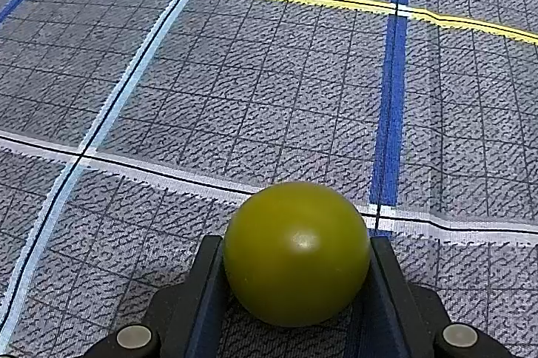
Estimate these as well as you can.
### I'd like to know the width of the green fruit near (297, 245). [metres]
0.034

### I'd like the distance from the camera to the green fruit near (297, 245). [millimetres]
96

